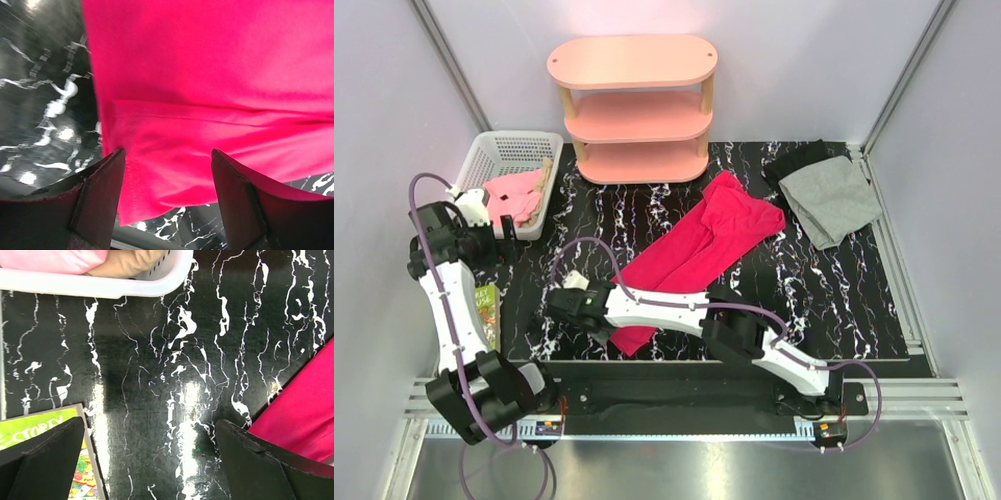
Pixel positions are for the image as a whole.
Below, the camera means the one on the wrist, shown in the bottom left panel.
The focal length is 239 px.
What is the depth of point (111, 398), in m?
0.317
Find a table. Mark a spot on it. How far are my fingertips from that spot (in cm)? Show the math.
Where the fingertips would meet: pixel (149, 426), depth ≈ 14.9 cm
Table: pixel (158, 338), depth ≈ 31.6 cm
Forward = object depth - fingertip depth = 31.6 - 14.9 = 16.7 cm
Right of the fingertips ≈ 0.9 cm
Down from the fingertips ≈ -9.5 cm
Distance = sqrt(forward^2 + right^2 + down^2) = sqrt(16.7^2 + 0.9^2 + (-9.5)^2) = 19.2 cm
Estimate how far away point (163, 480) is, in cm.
33.4
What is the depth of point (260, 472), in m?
0.090
